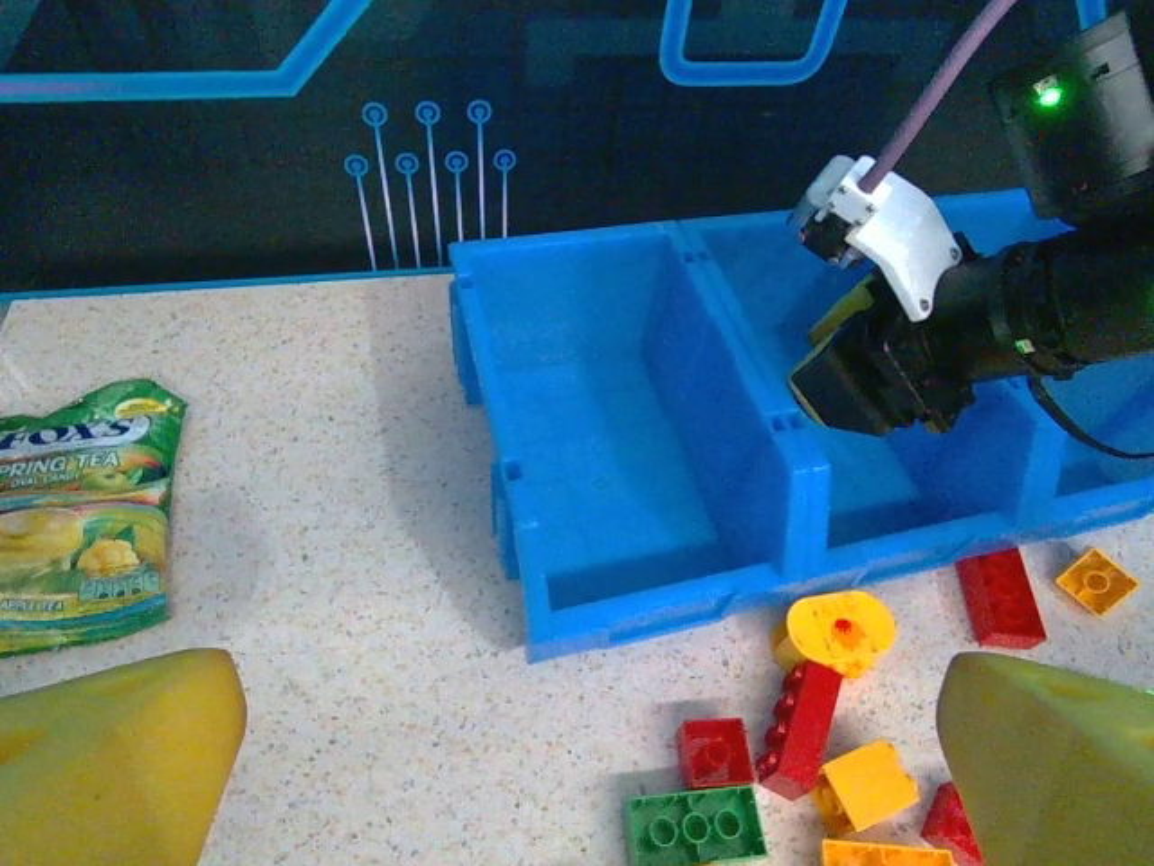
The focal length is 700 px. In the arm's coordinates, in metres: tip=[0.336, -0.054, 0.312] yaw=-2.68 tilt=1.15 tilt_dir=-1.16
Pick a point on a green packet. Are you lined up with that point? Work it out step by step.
Green packet: pixel (82, 513)
Going straight down, the gripper lands: below the image
Gap right in the image ≈ -0.259 m
Gap up in the image ≈ 0.175 m
Image right, in the arm's axes = (cos(yaw), sin(yaw)) = (cos(-2.68), sin(-2.68)) = (-0.895, -0.445)
Image up, in the arm's axes = (-sin(yaw), cos(yaw)) = (0.445, -0.895)
Move = gap right · image right + gap up · image up = -0.259 · (-0.895, -0.445) + 0.175 · (0.445, -0.895) = (0.310, -0.041) m
Goal = tip + move = (0.336, -0.054) + (0.310, -0.041) = (0.646, -0.095) m
Distance to move = √(0.310² + (-0.041)²) = 0.313 m
Lined up (within 0.02 m)? 0.313 ≥ 0.02, so no
